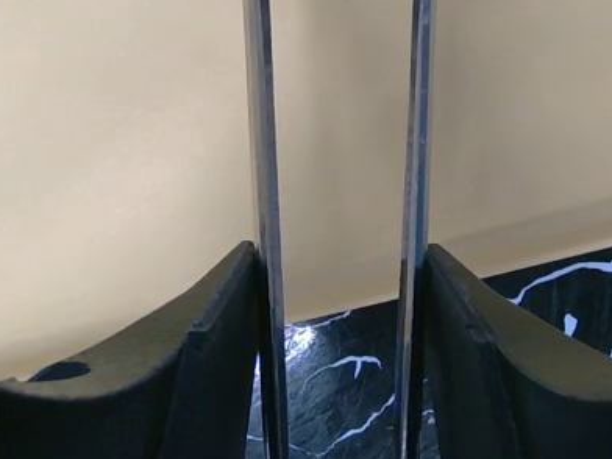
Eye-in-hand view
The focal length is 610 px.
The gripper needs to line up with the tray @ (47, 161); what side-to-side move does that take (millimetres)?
Left: 94 millimetres
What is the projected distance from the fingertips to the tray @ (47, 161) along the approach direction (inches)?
1.9 inches
